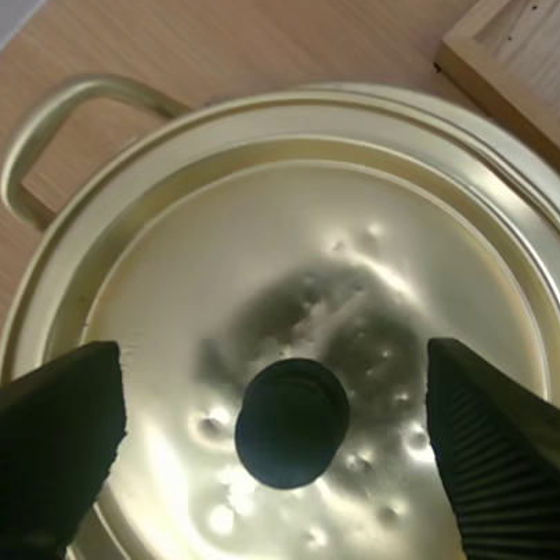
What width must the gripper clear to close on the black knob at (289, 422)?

approximately 2.5 cm

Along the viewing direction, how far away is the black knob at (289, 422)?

approximately 11.9 cm

